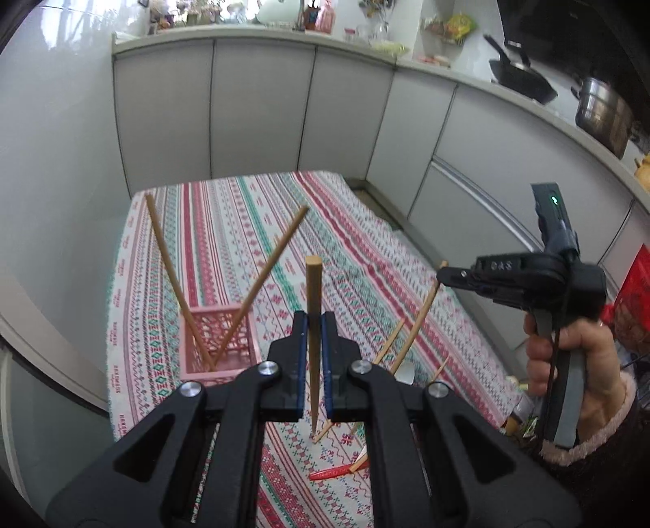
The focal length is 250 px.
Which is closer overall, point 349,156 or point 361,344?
point 361,344

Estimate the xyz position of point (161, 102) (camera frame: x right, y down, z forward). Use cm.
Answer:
(-56.4, -57.5, 66.0)

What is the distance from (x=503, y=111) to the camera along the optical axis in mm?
545

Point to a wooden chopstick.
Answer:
[313,280]

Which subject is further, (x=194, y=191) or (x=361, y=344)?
(x=194, y=191)

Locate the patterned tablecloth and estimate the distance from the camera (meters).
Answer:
(243,227), 0.488 meters

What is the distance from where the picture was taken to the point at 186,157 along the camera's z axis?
0.86m

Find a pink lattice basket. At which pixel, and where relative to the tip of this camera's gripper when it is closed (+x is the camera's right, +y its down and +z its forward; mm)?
(221,345), offset (-97, 59, 109)

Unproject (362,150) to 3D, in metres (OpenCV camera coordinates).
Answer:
(0.256, -0.571, 1.225)

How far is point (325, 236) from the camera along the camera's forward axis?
0.51 m

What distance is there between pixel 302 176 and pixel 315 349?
0.63 m

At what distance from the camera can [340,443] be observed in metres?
0.23

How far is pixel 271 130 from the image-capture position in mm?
961

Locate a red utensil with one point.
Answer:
(331,472)

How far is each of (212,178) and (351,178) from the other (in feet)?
2.43

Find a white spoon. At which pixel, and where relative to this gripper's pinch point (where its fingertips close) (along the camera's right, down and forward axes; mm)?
[406, 372], offset (131, 127, 178)

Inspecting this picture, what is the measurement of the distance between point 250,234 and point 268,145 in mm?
691

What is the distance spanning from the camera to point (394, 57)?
34.03 inches

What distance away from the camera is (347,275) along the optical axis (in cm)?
43.1

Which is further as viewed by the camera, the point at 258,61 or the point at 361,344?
the point at 258,61

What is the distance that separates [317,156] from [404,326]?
3.246ft

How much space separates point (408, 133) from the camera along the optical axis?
1005 millimetres
